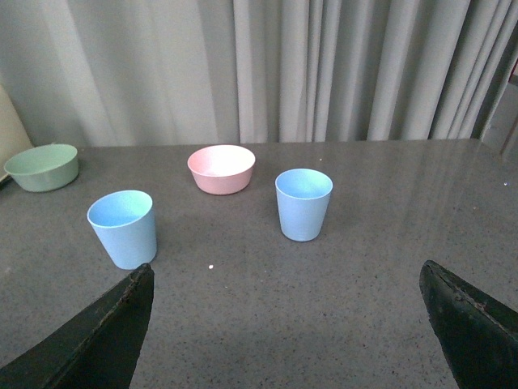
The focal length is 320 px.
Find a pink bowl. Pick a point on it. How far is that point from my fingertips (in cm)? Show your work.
Where the fingertips would meet: pixel (284, 270), depth ≈ 10.0 cm
Pink bowl: pixel (220, 168), depth ≈ 62.9 cm
Forward = object depth - fingertip depth = 62.9 - 10.0 = 52.9 cm
Right of the fingertips ≈ -8.3 cm
Down from the fingertips ≈ -8.1 cm
Straight-line distance = sqrt(forward^2 + right^2 + down^2) = sqrt(52.9^2 + (-8.3)^2 + (-8.1)^2) = 54.2 cm
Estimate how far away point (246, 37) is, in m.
0.61
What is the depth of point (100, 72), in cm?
65.0
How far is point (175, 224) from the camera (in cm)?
49.5
